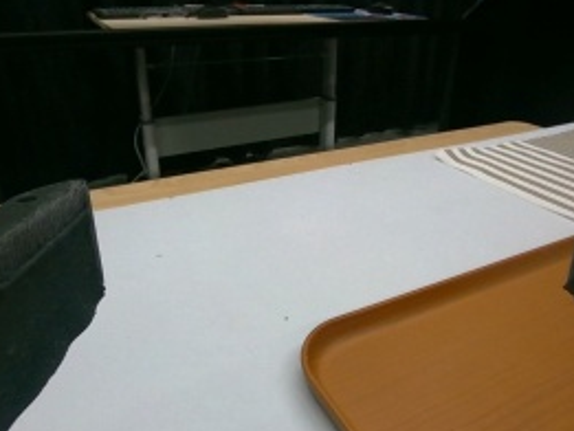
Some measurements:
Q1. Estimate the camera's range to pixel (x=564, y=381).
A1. 24.2 cm.

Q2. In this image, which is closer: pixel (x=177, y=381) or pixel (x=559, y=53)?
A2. Pixel (x=177, y=381).

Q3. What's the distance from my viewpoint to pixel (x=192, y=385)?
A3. 24.5 cm.

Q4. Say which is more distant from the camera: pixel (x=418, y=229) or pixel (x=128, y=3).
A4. Pixel (x=128, y=3).

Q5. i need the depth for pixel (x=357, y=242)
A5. 37.8 cm.

